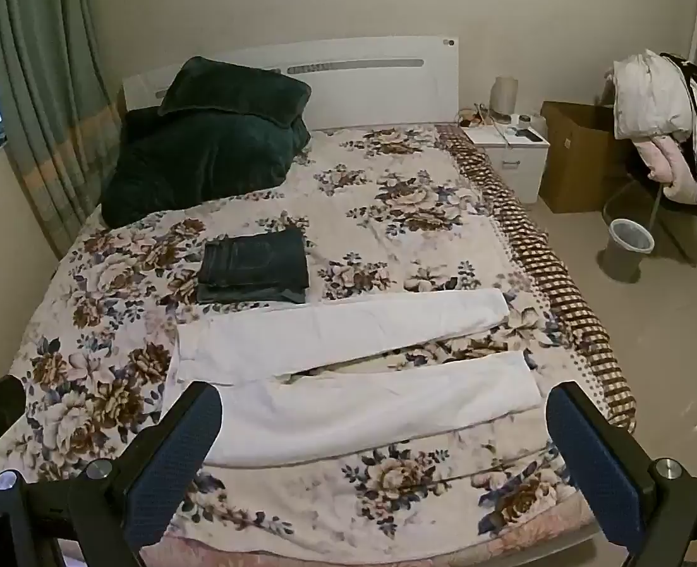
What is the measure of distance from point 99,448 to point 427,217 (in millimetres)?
1135

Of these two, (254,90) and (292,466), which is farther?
(254,90)

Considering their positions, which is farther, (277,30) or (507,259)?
(277,30)

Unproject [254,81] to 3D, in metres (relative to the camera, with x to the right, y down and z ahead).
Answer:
(-0.438, -0.892, 1.531)

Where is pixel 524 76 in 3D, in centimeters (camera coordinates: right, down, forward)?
(95.8, -115.6, 177.2)

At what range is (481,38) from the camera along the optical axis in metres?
1.635

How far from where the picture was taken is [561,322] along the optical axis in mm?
856

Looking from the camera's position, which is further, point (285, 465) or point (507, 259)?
point (507, 259)

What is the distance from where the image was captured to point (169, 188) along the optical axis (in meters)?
1.360

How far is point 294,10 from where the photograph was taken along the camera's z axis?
1.511 m

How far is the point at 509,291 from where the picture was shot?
3.105 ft

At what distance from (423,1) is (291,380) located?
1786 millimetres

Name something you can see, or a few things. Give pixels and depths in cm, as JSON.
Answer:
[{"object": "white nightstand", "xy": [514, 147], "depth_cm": 170.5}]

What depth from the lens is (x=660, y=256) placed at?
1.664 meters

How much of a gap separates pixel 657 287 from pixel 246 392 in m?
1.925

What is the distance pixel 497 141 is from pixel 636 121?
0.721 metres

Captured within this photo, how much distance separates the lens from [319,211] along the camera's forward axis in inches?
50.53

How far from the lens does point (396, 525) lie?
23.98 inches
